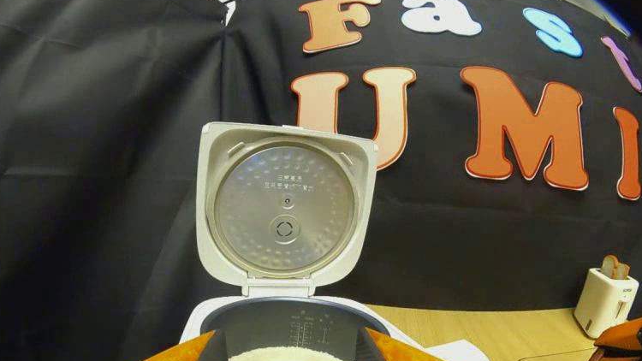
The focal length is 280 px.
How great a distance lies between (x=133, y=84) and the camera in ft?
1.889

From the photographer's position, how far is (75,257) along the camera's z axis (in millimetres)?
397

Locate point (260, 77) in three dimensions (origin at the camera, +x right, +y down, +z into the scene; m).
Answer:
(-0.199, -0.421, 0.894)

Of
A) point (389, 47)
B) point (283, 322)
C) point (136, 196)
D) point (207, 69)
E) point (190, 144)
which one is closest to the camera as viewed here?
point (283, 322)

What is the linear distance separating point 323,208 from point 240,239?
0.411 ft

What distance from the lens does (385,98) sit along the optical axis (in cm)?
66.3

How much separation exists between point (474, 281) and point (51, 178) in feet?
3.363

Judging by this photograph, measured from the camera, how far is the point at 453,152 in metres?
0.592

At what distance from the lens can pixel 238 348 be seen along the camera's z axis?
0.292 metres

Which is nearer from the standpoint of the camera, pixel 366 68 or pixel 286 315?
pixel 286 315

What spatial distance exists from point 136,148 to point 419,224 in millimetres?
747

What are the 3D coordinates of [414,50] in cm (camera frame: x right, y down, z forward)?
(26.6, -41.5, 65.0)

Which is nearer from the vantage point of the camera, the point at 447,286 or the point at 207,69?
the point at 447,286

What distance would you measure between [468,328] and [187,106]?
3.527 ft

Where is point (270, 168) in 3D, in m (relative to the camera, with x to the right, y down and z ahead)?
(-0.066, -0.018, 0.351)

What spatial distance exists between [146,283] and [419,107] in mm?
861

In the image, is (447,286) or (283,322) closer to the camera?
(283,322)

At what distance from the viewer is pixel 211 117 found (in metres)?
0.874

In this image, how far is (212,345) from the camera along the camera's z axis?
10.6cm

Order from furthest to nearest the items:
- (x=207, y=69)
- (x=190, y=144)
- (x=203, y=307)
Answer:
(x=207, y=69) > (x=190, y=144) > (x=203, y=307)

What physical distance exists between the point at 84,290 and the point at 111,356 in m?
0.222

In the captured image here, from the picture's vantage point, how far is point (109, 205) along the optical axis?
0.506 meters

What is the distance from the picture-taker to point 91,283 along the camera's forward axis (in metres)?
0.418
